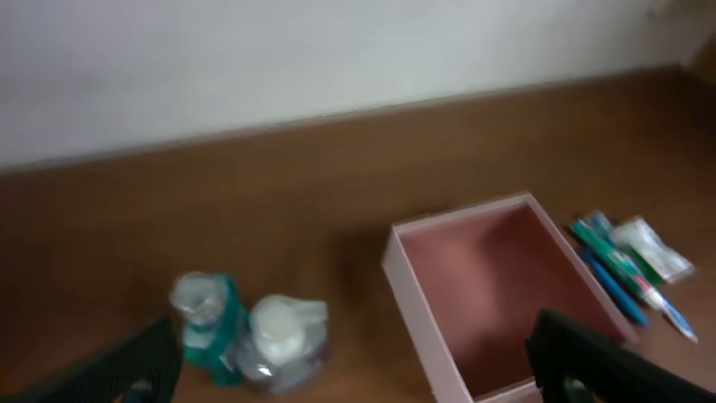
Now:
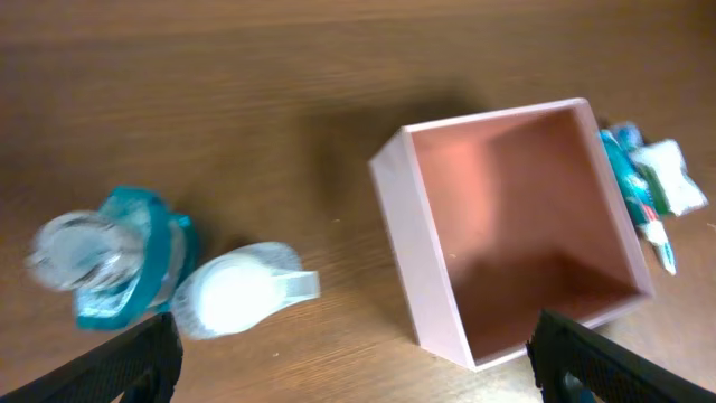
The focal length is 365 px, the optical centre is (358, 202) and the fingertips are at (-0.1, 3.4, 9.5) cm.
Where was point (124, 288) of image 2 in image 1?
[211, 326]
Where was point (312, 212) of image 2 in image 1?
[341, 311]
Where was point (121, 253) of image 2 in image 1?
[214, 295]
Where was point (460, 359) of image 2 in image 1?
[464, 402]
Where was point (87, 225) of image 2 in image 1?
[200, 277]
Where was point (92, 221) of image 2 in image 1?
[202, 275]
